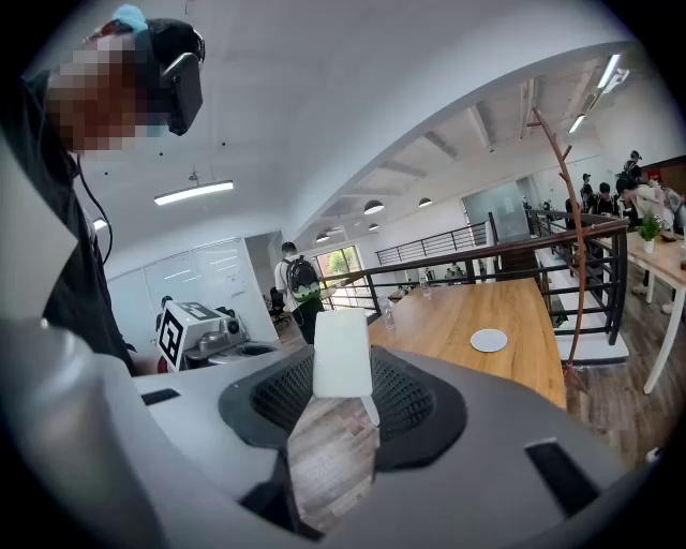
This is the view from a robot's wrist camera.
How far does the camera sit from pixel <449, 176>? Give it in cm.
454.3 centimetres
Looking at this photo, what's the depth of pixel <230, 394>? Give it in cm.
4.7 centimetres
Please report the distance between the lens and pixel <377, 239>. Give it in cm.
792.0 centimetres
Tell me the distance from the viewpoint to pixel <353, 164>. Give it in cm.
167.3 centimetres
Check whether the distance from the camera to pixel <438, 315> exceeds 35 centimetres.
yes
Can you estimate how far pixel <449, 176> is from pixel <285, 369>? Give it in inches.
260.5 inches
